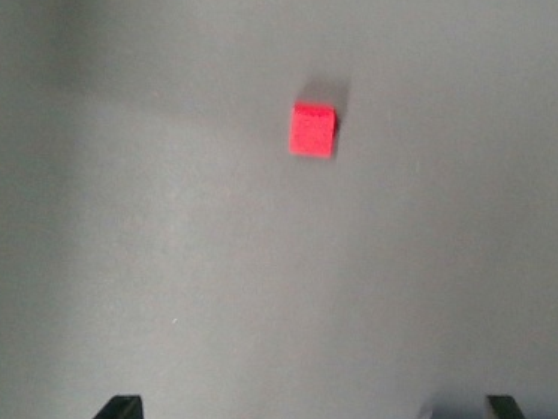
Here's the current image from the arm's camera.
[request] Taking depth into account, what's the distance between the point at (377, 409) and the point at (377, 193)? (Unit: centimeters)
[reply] roughly 26.1 centimeters
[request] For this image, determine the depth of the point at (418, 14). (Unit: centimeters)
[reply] roughly 47.8 centimeters
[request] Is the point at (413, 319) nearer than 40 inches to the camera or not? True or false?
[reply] true
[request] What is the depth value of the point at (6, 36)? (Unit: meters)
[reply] roughly 0.510 meters
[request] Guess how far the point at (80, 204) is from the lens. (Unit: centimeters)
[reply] roughly 56.6 centimeters
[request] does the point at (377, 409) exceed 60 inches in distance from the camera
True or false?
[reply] false
